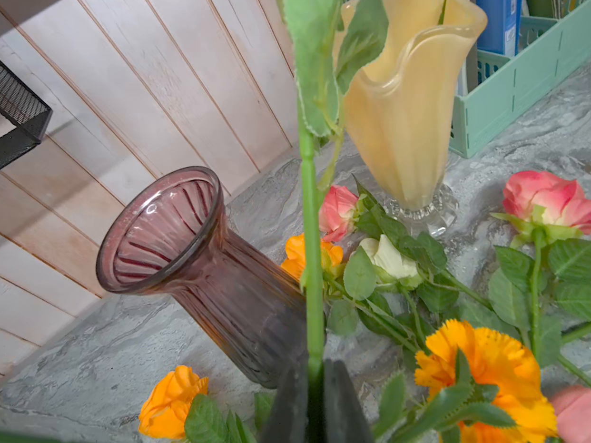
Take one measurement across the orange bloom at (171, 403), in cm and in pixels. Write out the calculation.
Physical size ≈ 4.1 cm
Edge pixels: (151, 393), (188, 412)
Size in the image = sqrt((188 - 151)^2 + (412 - 393)^2) = 42 px
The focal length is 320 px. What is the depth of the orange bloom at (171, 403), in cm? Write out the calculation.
Depth = focal length * physical size / size in the image = 320 * 4.1 / 42 = 31.2 cm
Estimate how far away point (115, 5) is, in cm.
40.4
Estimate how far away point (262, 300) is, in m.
0.260
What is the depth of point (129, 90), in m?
0.449
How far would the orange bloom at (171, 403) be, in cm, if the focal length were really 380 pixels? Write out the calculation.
Depth = focal length * physical size / size in the image = 380 * 4.1 / 42 = 37.1 cm
